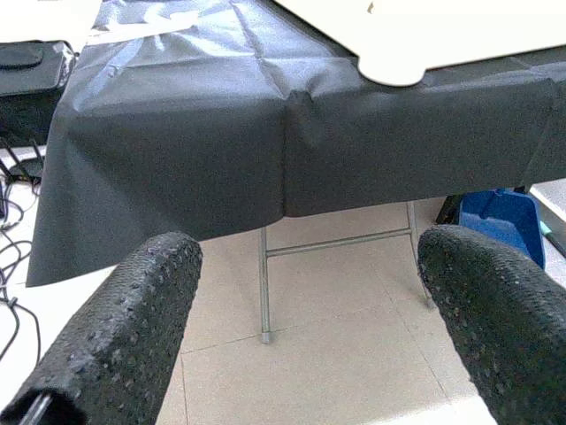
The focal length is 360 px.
Estimate the distance between the camera and point column 141, row 387. No need to be exact.

Approx. 6 centimeters.

camera to the blue box seen at column 494, row 225 distance pls
No need to be exact.

Approx. 117 centimeters.

How far off is point column 293, row 93 from whoever took this picture? No need to be exact.

Approx. 26 centimeters.

In the actual world, the blue box seen at column 494, row 225 is how far from point column 164, row 34? No need to be exact.

Approx. 117 centimeters.

Tell me how far into the scene point column 26, row 324 sits, measured from the camera. No need to be exact.

Approx. 89 centimeters.

How far does the camera sit from point column 164, row 34? No need to be exact.

Approx. 34 centimeters.

